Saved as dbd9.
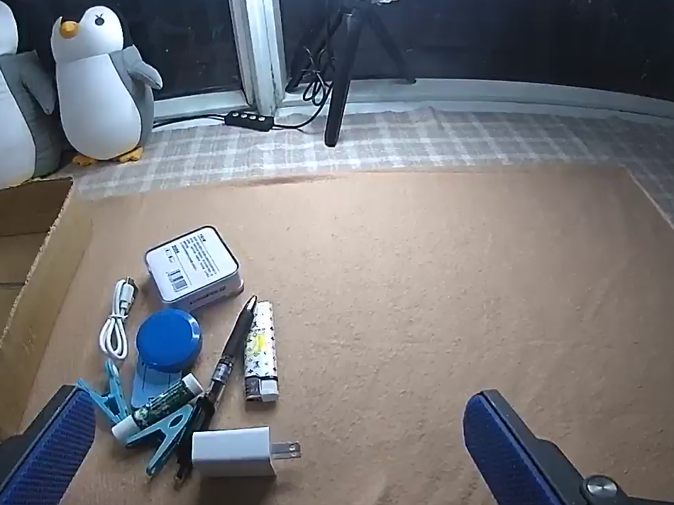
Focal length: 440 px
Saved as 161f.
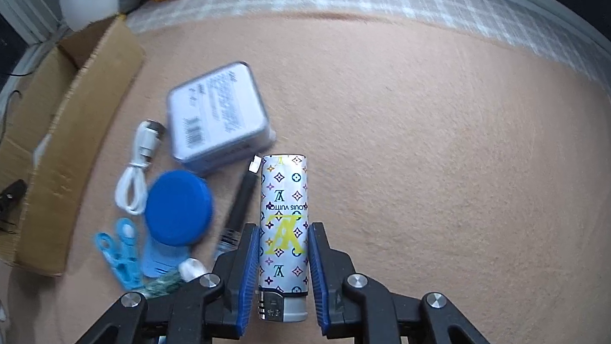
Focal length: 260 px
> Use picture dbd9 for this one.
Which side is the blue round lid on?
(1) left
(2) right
1
